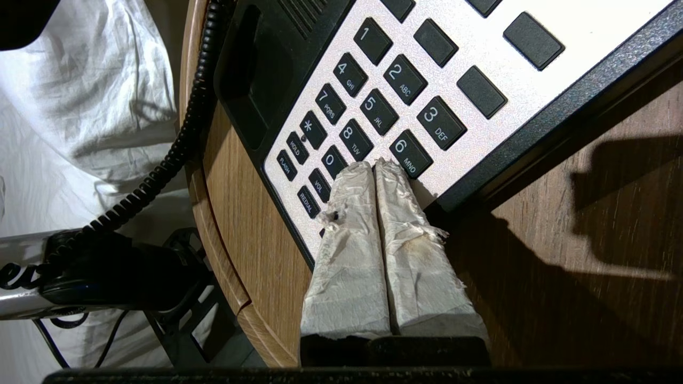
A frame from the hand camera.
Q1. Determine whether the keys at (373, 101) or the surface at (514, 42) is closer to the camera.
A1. the surface at (514, 42)

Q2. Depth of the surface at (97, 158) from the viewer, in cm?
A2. 43.0 cm

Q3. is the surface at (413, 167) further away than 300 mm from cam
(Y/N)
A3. N

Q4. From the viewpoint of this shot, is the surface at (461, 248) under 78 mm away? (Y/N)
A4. N

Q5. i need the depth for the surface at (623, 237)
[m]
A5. 0.116 m

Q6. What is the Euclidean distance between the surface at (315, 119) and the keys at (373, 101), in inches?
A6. 1.4 in

